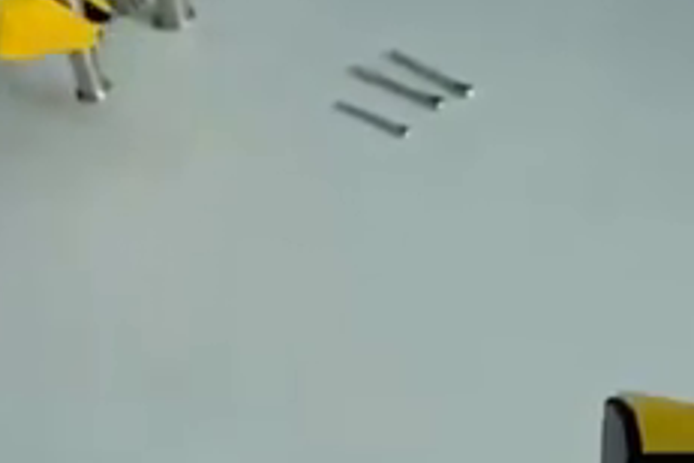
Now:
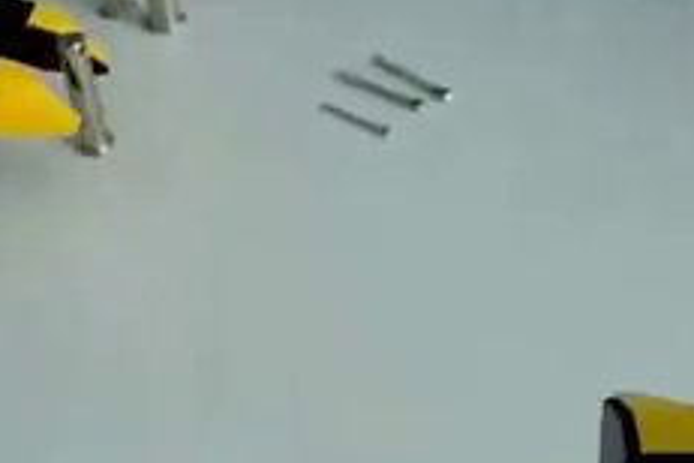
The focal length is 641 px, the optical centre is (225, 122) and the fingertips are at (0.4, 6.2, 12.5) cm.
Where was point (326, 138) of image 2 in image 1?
[342, 137]
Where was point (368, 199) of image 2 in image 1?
[383, 200]
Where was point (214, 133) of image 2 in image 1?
[225, 132]
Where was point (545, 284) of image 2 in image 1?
[568, 291]
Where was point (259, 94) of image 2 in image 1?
[272, 91]
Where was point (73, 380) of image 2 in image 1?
[75, 387]
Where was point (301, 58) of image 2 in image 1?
[316, 53]
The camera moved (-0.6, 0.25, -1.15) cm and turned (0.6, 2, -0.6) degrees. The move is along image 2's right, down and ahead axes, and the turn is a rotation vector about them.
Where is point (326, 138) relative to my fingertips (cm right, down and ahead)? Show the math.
Same point in image 1: (342, 137)
Lens distortion: small
Without the rotation = (342, 137) rotated by (-0.6, -2, 0.6) degrees = (319, 145)
Disparity in x = 319 - 326 = -7 px, too small to triangulate
Depth: about 30.8 cm
Right of the camera = (x - centre x) * depth / focal length = (326 - 225) * 30.8 / 641 = 4.9 cm
Down from the camera = (y - centre y) * depth / focal length = (138 - 122) * 30.8 / 641 = 0.8 cm
Offset = (right, down, depth) - fingertips = (4.9, 0.8, 30.8) - (0.4, 6.2, 12.5) = (4.5, -5.4, 18.3) cm
Is that point where the fingertips would close? no
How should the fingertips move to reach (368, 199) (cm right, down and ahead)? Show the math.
Same point in image 1: (383, 200)
Lens distortion: small
Without the rotation = (383, 200) rotated by (-0.6, -2, 0.6) degrees = (359, 208)
Disparity in x = 359 - 368 = -9 px, too small to triangulate
Depth: about 27.4 cm
Right of the camera = (x - centre x) * depth / focal length = (368 - 225) * 27.4 / 641 = 6.1 cm
Down from the camera = (y - centre y) * depth / focal length = (199 - 122) * 27.4 / 641 = 3.3 cm
Offset = (right, down, depth) - fingertips = (6.1, 3.3, 27.4) - (0.4, 6.2, 12.5) = (5.7, -2.9, 14.9) cm
Is that point where the fingertips would close? no
